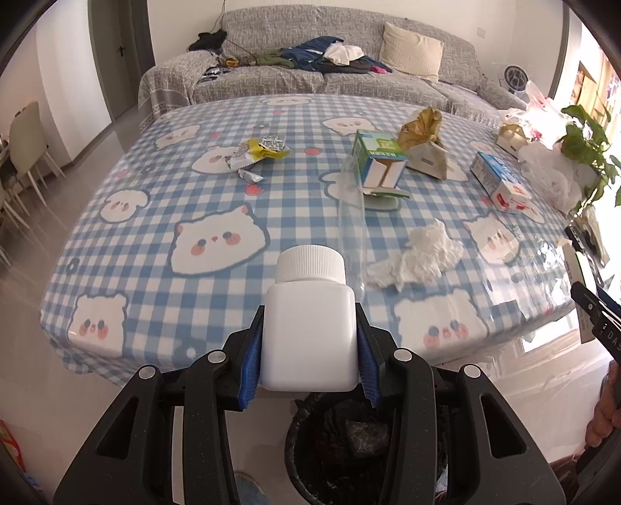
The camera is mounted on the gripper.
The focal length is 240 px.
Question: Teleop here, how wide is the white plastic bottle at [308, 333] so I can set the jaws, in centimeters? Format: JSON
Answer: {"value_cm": 3.8}

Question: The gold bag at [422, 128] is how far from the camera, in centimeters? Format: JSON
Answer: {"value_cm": 35.5}

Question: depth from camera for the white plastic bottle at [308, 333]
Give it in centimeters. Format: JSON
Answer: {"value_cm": 9.1}

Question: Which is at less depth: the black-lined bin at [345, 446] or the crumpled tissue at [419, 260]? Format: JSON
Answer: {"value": "crumpled tissue"}

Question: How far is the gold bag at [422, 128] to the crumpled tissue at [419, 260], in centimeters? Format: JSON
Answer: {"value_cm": 30.6}

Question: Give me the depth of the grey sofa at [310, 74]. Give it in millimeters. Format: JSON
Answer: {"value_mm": 869}

